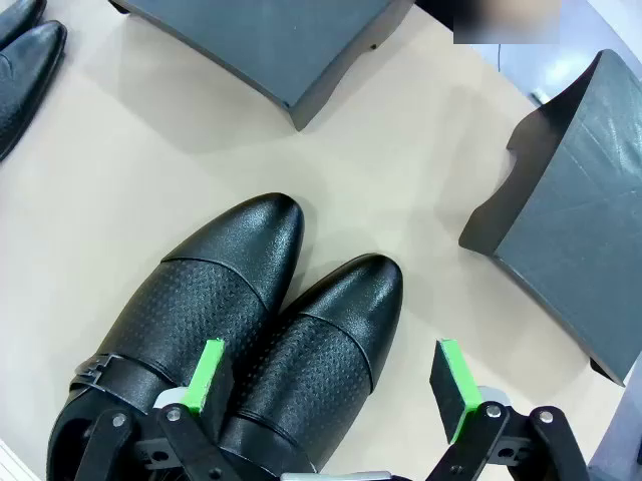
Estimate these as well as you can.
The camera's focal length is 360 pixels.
**From the viewpoint of this shot, is the point at (133, 383) under 0.1 metres away?**
No

**Compute the depth difference, the point at (464, 108) minus the point at (102, 78).**
Roughly 0.053 metres

**is the point at (601, 275) more distant from the lens than the point at (414, 64)**
No

**Tell me how far into the scene the point at (110, 60) sits, measured from the camera.**
Roughly 0.260 metres

**Estimate the camera's range to the point at (381, 397).**
Roughly 0.258 metres

